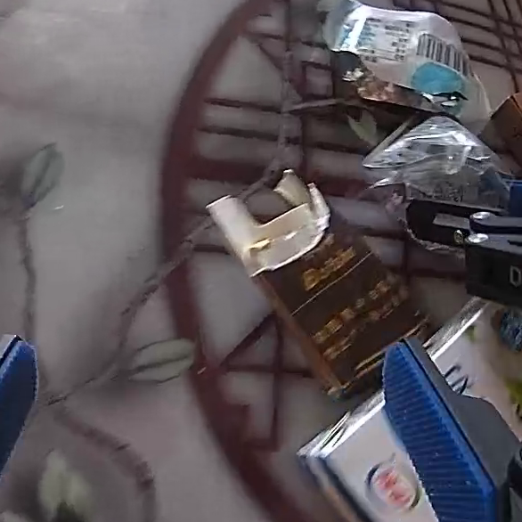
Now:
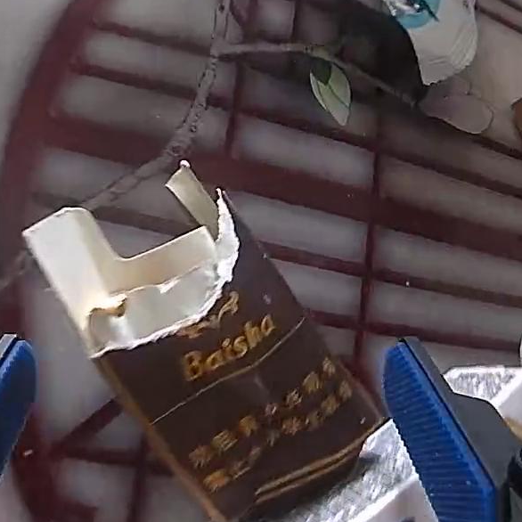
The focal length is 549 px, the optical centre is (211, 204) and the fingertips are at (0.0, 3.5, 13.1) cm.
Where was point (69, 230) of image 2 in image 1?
[230, 208]
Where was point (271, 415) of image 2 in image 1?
[360, 307]
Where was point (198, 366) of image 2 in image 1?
[314, 278]
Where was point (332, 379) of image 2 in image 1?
[394, 286]
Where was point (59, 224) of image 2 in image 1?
[222, 207]
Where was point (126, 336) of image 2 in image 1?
[272, 262]
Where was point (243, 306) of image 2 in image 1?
[336, 240]
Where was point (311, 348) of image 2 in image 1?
[379, 268]
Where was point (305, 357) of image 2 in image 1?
[376, 272]
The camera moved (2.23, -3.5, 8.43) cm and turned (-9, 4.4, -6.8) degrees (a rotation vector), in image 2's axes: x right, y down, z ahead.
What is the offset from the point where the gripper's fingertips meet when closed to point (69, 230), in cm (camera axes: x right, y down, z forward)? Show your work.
Same point in image 1: (230, 208)
Lens distortion: small
With the camera's turn undone = (230, 208) rotated by (9, -4.4, 6.8) degrees = (192, 121)
Shift in x = 192 - 69 = 123 px
Pixels from centre = 192 - 211 = -19 px
Depth = (focal length · move right - pixels from centre · move ahead) / shift = (549 · 2.23 - (-19) · 8.43) / 123 = (1224.27 - (-160.17)) / 123 = 1384.44 / 123 = 11.3 cm
Right of the camera = (x - centre x) · depth / focal length = (69 - 211) · 11.3 / 549 = -2.9 cm
Down from the camera = (y - centre y) · depth / focal length = (230 - 204) · 11.3 / 549 = 0.5 cm
From the fingertips = (right, down, depth) - fingertips = (-2.9, 0.5, 11.3) - (0.0, 3.5, 13.1) = (-2.9, -3.0, -1.8) cm
Between the fingers? no
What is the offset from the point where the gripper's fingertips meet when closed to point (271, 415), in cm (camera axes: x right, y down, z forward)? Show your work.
Same point in image 1: (360, 307)
Lens distortion: large, but it mostly cancels out here
With the camera's turn undone = (360, 307) rotated by (9, -4.4, 6.8) degrees = (306, 233)
Shift in y = 233 - 415 = -182 px
Pixels from centre = 233 - 204 = 29 px
Depth = (focal length · move down - pixels from centre · move ahead) / shift = (549 · (-3.5) - 29 · 8.43) / (-182) = (-1921.5 - 244.47) / (-182) = -2165.97 / (-182) = 11.9 cm
Right of the camera ≈ 1.4 cm
Down from the camera ≈ 4.8 cm
From the fingertips = (right, down, depth) - fingertips = (1.4, 4.8, 11.9) - (0.0, 3.5, 13.1) = (1.4, 1.3, -1.2) cm
Between the fingers? maybe
